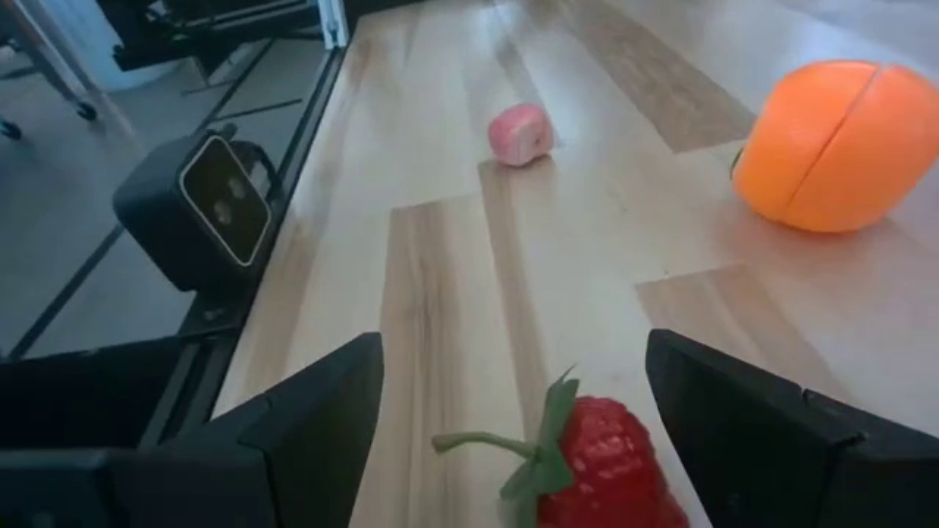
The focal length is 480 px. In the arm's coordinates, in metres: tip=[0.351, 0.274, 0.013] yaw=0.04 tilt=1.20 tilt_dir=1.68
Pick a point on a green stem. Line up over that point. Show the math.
Green stem: at (445, 442)
Going straight down, the gripper lands at: (528, 412)
Offset right in the image: about -0.022 m
Offset up in the image: about -0.007 m
Image right, in the arm's axes = (cos(yaw), sin(yaw)) = (cos(0.04), sin(0.04)) = (0.999, 0.040)
Image up, in the arm's axes = (-sin(yaw), cos(yaw)) = (-0.040, 0.999)
Move = offset right * image right + offset up * image up = -0.022 * (0.999, 0.040) + (-0.007) * (-0.040, 0.999) = (-0.022, -0.008) m
Target = tip + move = (0.351, 0.274) + (-0.022, -0.008) = (0.329, 0.266) m
Distance to move = sqrt((-0.022)^2 + (-0.008)^2) = 0.023 m
Lined up to begin with (within 0.02 m)? 0.023 >= 0.02, so no
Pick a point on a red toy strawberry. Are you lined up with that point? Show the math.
Red toy strawberry: at (589, 481)
Going straight down, the gripper lands at: (528, 412)
Offset right in the image: about 0.011 m
Offset up in the image: about -0.026 m
Image right, in the arm's axes = (cos(yaw), sin(yaw)) = (cos(0.04), sin(0.04)) = (0.999, 0.040)
Image up, in the arm's axes = (-sin(yaw), cos(yaw)) = (-0.040, 0.999)
Move = offset right * image right + offset up * image up = 0.011 * (0.999, 0.040) + (-0.026) * (-0.040, 0.999) = (0.012, -0.026) m
Target = tip + move = (0.351, 0.274) + (0.012, -0.026) = (0.363, 0.248) m
Distance to move = sqrt(0.012^2 + (-0.026)^2) = 0.029 m
Lined up (within 0.02 m)? 0.029 >= 0.02, so no
